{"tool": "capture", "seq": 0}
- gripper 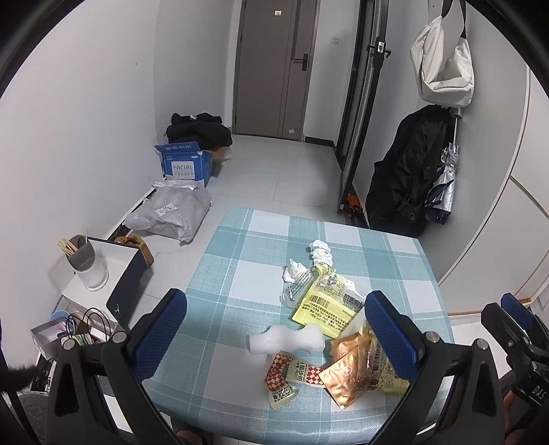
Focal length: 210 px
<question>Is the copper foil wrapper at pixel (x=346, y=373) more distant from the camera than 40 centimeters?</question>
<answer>no</answer>
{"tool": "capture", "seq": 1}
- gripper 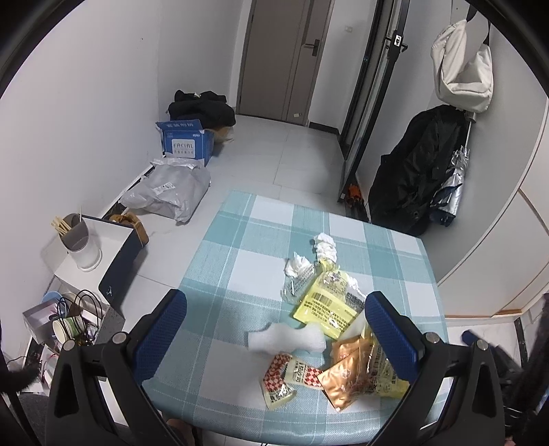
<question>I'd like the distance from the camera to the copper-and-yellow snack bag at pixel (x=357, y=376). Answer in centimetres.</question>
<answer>19.2</answer>
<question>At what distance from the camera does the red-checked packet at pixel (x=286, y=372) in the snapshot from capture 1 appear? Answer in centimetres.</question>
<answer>19.8</answer>
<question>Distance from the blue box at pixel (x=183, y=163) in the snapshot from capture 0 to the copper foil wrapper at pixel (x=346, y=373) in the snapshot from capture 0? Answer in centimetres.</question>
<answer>128.1</answer>
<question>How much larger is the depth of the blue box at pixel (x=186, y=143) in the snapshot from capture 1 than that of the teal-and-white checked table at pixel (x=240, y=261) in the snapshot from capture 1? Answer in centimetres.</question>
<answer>78.5</answer>
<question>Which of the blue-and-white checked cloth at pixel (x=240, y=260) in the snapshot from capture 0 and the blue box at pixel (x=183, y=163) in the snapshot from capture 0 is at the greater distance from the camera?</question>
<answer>blue box</answer>
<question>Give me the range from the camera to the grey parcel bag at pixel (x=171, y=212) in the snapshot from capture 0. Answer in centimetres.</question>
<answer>85.4</answer>
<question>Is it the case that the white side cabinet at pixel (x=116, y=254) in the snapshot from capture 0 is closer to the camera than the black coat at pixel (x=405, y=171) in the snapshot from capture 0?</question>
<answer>no</answer>
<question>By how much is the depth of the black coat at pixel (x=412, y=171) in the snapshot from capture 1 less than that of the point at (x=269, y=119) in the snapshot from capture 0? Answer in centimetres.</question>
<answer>174.0</answer>
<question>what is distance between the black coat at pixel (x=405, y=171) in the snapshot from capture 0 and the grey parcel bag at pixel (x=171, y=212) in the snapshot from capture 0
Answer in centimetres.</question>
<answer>88.9</answer>
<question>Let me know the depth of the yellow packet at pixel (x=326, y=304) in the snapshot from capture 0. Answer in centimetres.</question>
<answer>26.5</answer>
